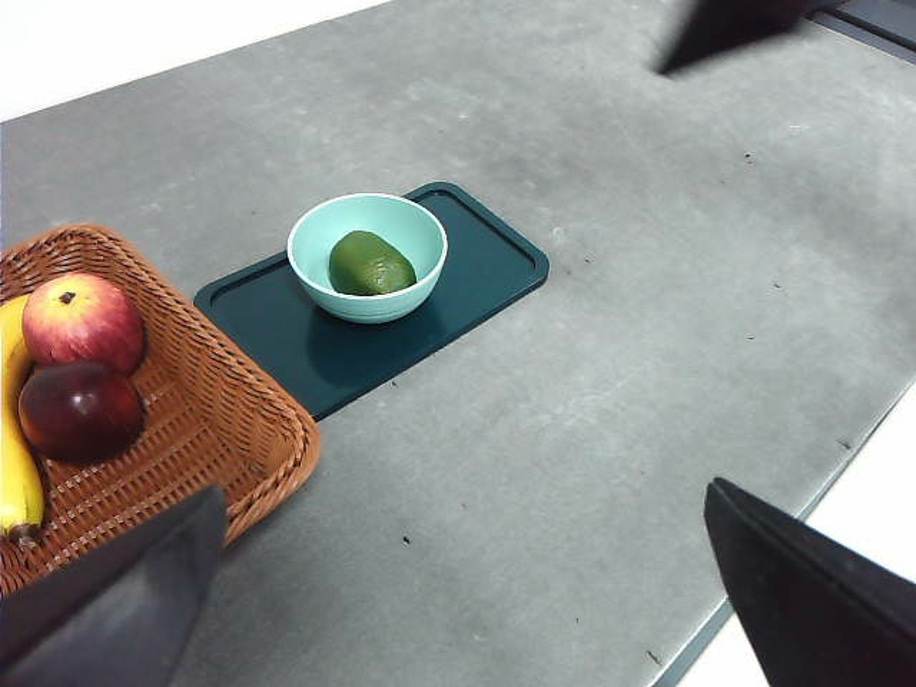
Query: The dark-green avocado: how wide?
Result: approx. 6.3 cm
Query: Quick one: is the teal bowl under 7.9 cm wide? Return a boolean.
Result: false
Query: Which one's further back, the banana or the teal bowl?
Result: the teal bowl
